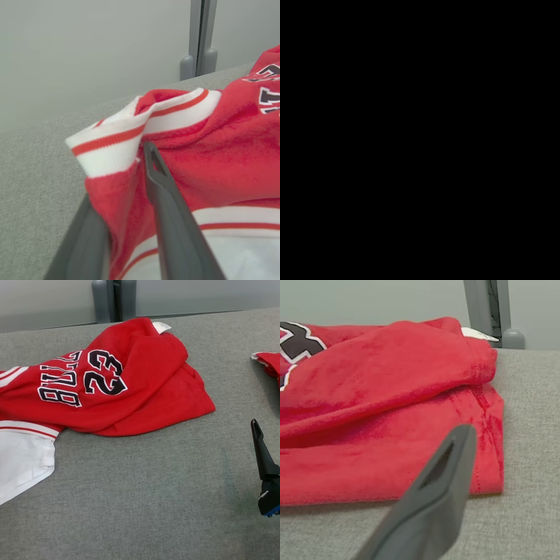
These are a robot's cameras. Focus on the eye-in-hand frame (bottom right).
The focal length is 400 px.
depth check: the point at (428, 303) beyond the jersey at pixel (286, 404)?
Yes.
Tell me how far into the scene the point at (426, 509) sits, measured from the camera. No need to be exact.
That's 8 cm.
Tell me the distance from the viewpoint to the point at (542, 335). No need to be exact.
About 64 cm from the camera.
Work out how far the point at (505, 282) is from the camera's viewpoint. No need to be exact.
Maybe 61 cm.
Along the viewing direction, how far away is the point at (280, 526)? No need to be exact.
About 24 cm from the camera.
